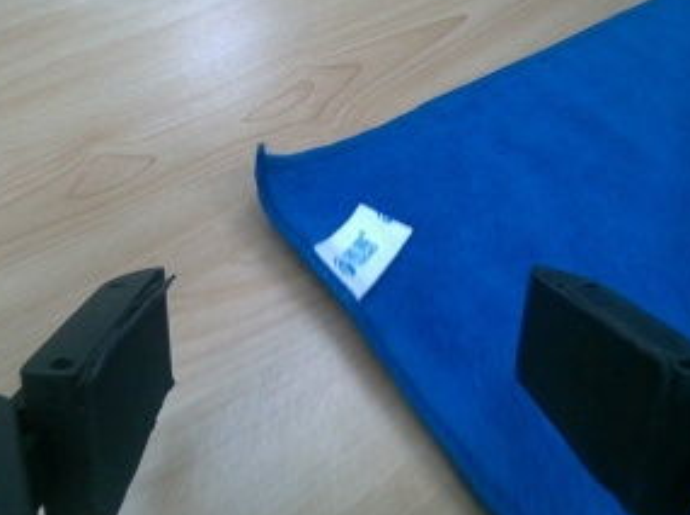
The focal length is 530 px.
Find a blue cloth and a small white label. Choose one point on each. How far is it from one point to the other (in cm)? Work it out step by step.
Blue cloth: at (604, 168), depth ≈ 20.5 cm
Small white label: at (357, 252), depth ≈ 17.0 cm
Difference across the image ≈ 10.8 cm
Depth difference = 20.5 - 17.0 = 3.5 cm
Straight-line distance = √(difference across the image² + depth difference²) = √(10.8² + 3.5²) = 11.4 cm
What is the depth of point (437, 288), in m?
0.166
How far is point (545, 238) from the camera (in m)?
0.183
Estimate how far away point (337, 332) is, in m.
0.157
